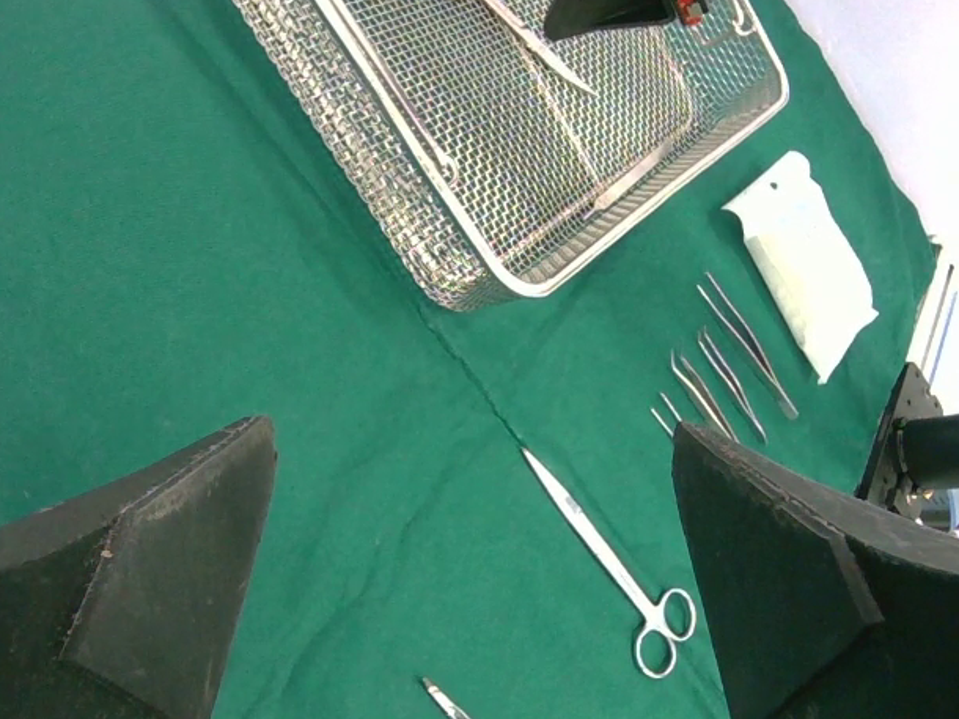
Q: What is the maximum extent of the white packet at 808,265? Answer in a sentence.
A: In the real world, the longest dimension of the white packet at 808,265 is about 15.2 centimeters.
